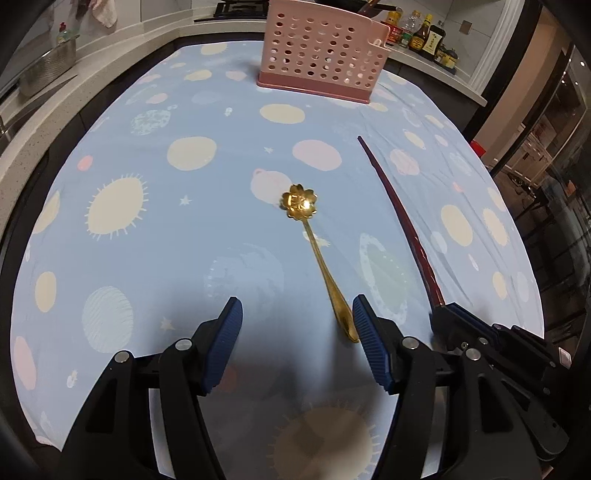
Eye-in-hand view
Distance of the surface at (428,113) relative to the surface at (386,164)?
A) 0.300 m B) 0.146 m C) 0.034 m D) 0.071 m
A)
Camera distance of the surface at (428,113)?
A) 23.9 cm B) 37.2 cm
B)
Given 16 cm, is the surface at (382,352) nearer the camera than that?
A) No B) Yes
B)
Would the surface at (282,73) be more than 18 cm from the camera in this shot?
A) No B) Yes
B)
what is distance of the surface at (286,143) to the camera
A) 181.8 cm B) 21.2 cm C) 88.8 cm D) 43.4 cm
B)
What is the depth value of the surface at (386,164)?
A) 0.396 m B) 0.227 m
B)
